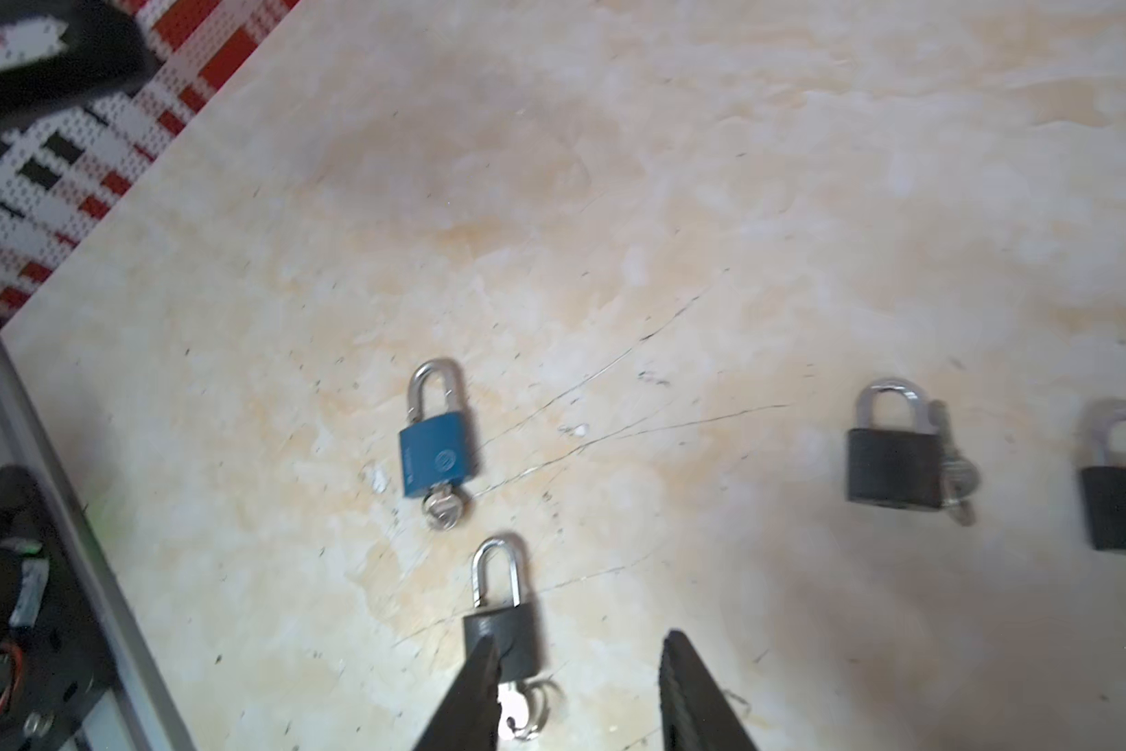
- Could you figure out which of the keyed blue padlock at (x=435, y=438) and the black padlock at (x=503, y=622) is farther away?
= keyed blue padlock
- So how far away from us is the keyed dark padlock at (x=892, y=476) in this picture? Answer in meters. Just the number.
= 0.184
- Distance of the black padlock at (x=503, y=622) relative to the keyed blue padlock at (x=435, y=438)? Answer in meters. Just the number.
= 0.092
